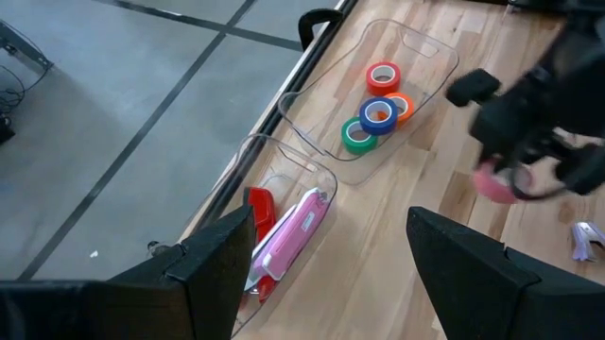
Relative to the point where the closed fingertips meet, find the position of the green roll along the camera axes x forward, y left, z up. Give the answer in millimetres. 396, -82, 69
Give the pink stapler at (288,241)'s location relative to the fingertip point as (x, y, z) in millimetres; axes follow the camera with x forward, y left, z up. 277, 30, -68
